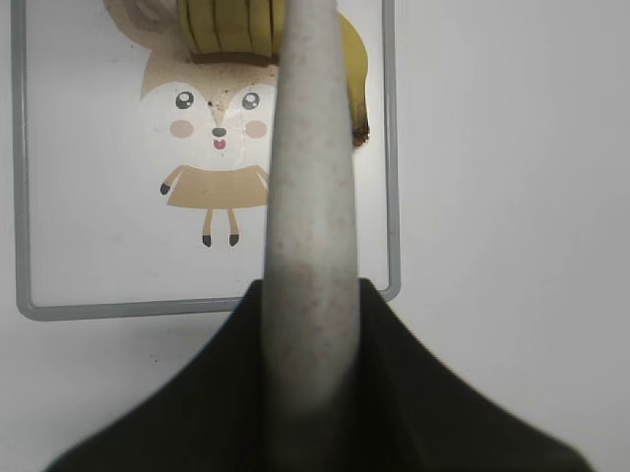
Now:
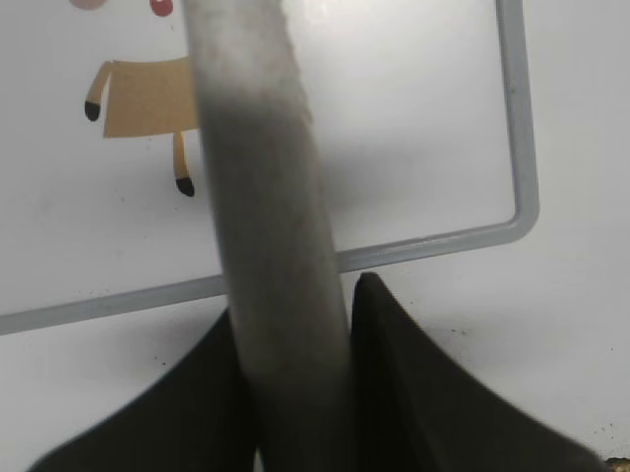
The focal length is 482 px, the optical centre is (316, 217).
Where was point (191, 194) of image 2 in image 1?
[209, 245]
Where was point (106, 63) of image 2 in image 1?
[181, 166]
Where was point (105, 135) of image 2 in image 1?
[169, 203]
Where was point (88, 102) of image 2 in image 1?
[163, 184]
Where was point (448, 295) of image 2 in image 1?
hidden
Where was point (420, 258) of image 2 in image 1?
hidden
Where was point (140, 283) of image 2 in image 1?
[160, 297]
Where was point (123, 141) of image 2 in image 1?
[178, 208]
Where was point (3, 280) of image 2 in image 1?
[68, 282]
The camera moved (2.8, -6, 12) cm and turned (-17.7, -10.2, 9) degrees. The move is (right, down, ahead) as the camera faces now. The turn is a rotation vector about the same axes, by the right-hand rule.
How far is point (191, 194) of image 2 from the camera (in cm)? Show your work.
Match in image 1: (209, 245)
Lens distortion: small
With the camera's turn undone = (209, 245) rotated by (17.7, 10.2, -9) degrees = (289, 105)
Parallax in x = 289 - 191 = 98 px
Pixels from centre = 289 - 316 = -27 px
Depth = (focal length · move right - pixels from centre · move ahead) / parallax = (482 · 2.8 - (-27) · 12) / 98 = (1349.6 - (-324)) / 98 = 1673.6 / 98 = 17.1 cm
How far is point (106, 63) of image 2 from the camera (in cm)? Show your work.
Match in image 1: (181, 166)
Lens distortion: small
With the camera's turn undone = (181, 166) rotated by (17.7, 10.2, -9) degrees = (245, 27)
Parallax in x = 245 - 106 = 139 px
Pixels from centre = 245 - 316 = -71 px
Depth = (focal length · move right - pixels from centre · move ahead) / parallax = (482 · 2.8 - (-71) · 12) / 139 = (1349.6 - (-852)) / 139 = 2201.6 / 139 = 15.8 cm
